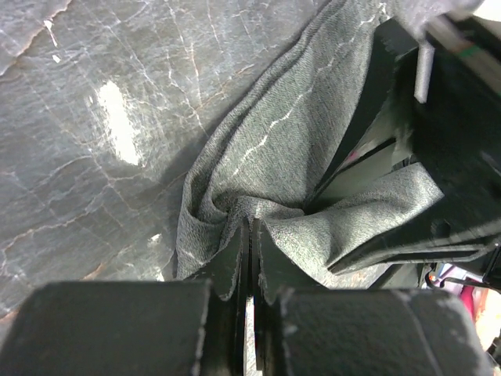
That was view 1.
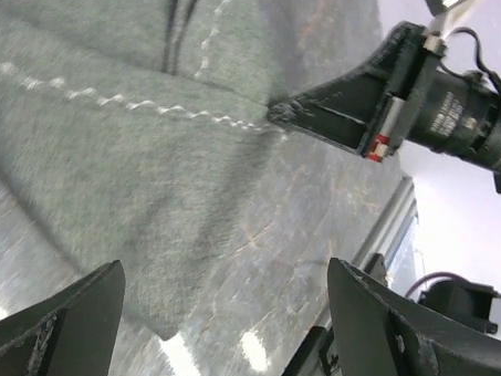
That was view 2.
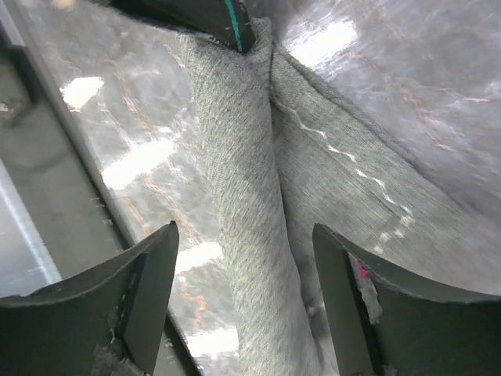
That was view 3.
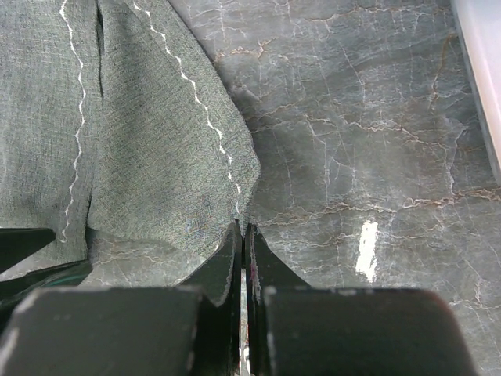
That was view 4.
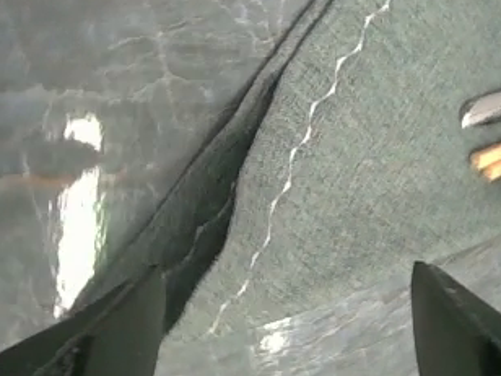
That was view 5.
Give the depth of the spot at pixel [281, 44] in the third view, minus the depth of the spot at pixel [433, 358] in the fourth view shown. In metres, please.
0.16
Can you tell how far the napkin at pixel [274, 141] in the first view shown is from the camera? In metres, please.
0.17
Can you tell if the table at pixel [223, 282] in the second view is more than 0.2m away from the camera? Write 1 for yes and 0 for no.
1
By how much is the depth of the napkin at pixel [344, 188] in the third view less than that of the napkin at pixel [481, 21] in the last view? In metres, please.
0.11
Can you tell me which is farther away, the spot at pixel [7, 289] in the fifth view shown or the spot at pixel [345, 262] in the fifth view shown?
spot at pixel [345, 262] in the fifth view shown
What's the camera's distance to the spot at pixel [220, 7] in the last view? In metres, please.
0.23
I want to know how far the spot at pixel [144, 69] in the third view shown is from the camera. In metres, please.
0.23
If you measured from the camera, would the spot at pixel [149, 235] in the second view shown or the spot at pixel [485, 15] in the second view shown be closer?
spot at pixel [149, 235] in the second view shown
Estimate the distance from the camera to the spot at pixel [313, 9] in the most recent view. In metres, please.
0.26
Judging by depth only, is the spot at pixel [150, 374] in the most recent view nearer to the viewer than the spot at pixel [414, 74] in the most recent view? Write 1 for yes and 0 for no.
1
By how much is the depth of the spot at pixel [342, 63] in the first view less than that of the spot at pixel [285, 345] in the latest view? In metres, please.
0.08
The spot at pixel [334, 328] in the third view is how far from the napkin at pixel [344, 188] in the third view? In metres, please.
0.10
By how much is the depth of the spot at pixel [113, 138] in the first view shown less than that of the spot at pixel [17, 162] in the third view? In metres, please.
0.21
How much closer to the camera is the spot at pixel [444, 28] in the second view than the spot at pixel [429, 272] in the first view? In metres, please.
0.16
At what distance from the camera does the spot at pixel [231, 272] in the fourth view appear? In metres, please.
0.09
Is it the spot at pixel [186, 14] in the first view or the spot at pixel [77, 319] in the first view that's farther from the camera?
spot at pixel [186, 14] in the first view
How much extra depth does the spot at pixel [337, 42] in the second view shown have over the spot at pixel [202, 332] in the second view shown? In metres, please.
0.20
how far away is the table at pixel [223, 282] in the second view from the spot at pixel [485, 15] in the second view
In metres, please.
0.51
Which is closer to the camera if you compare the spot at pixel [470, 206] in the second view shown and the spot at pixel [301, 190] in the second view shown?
spot at pixel [301, 190] in the second view shown
